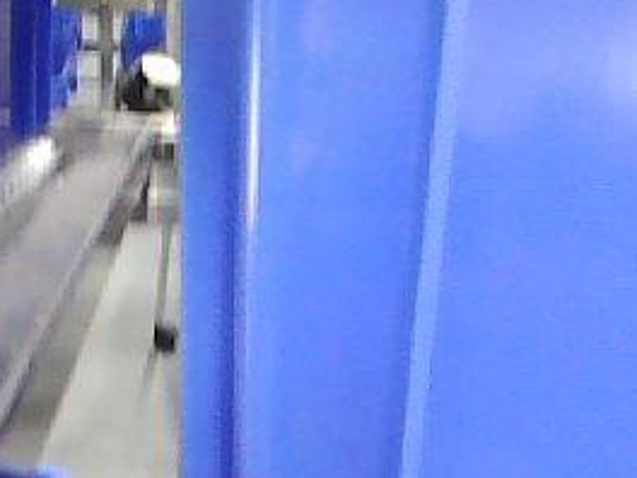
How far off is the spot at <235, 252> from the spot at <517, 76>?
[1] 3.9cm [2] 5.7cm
2
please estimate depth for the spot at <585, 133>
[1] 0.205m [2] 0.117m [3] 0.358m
1
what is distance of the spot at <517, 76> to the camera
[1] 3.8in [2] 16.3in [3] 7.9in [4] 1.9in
3
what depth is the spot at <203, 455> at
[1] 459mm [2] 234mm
2
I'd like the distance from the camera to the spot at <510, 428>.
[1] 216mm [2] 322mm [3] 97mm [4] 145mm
1
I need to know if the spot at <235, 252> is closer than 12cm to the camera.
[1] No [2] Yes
1
